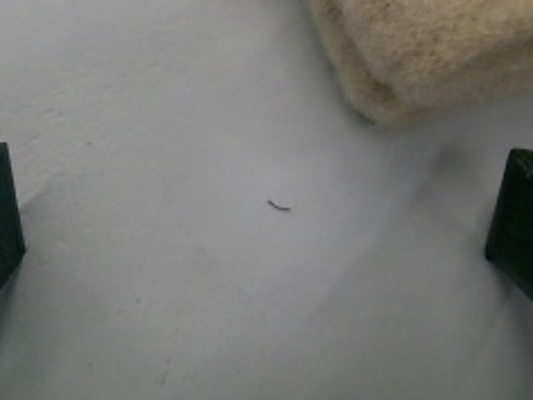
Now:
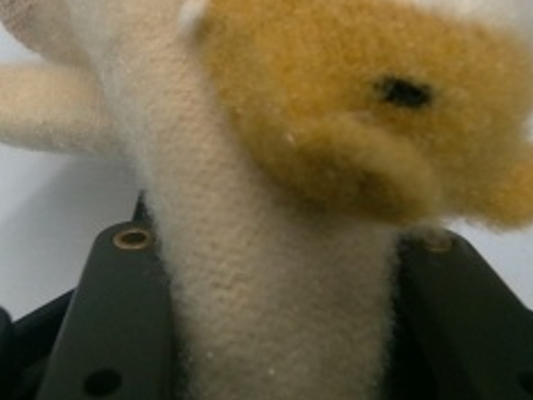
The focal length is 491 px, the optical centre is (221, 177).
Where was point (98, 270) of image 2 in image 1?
on the gripper
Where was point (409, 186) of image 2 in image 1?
out of view
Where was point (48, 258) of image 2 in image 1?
out of view
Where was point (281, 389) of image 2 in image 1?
out of view
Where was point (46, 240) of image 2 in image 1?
out of view
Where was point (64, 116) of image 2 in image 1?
out of view
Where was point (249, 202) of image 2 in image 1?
out of view
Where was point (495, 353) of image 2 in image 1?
on the gripper
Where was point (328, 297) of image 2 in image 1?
out of view
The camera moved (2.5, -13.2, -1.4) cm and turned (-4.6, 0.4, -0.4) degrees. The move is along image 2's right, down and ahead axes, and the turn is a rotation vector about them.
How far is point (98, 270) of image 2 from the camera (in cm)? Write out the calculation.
Same point in image 1: it moves with the camera, so can't triangulate
Depth ≈ 7.4 cm
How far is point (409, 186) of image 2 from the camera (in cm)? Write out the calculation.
Same point in image 1: out of view, so can't triangulate
Depth ≈ 5.8 cm
